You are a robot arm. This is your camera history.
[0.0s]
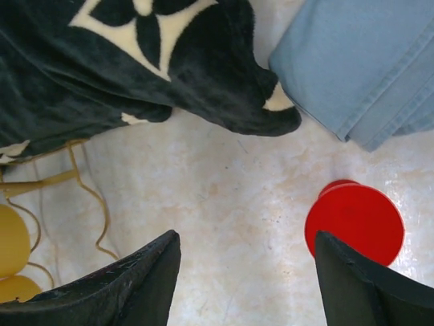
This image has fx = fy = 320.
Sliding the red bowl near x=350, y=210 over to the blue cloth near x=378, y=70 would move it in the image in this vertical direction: up.
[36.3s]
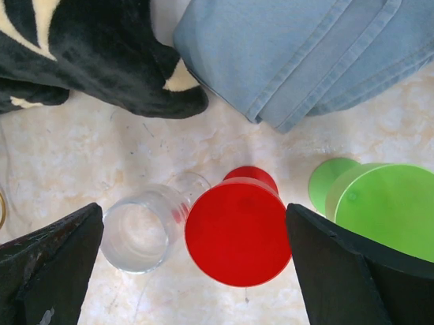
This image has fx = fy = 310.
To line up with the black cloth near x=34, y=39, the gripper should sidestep left.
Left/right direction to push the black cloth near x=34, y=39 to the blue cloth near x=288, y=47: right.
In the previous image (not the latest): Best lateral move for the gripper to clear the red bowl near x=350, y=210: left.
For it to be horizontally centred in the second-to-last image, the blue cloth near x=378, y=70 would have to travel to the left.
